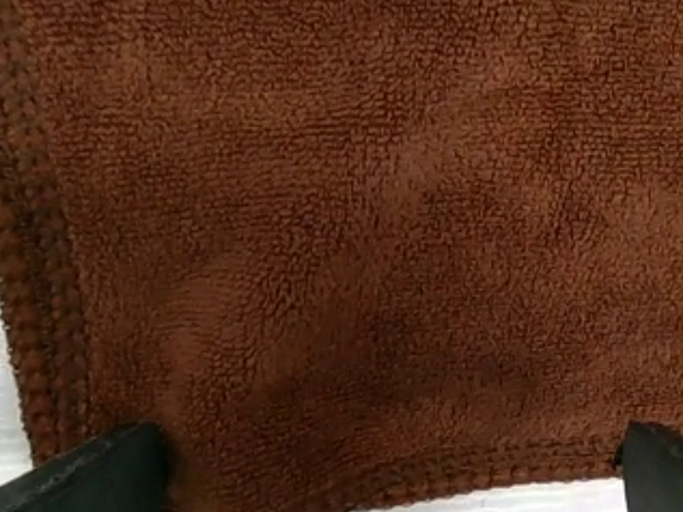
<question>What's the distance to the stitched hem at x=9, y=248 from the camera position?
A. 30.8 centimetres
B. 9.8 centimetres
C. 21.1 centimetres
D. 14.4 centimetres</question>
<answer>D.</answer>
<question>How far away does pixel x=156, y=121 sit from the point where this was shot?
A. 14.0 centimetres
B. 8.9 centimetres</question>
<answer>A.</answer>
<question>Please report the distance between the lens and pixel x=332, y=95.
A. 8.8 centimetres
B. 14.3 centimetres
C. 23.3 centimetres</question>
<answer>B.</answer>
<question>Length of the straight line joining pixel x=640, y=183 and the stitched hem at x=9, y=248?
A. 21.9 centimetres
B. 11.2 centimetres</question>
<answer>B.</answer>
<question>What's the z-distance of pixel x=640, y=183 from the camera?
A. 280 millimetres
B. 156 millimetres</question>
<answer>B.</answer>
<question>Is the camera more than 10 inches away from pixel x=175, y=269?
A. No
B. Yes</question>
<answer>A.</answer>
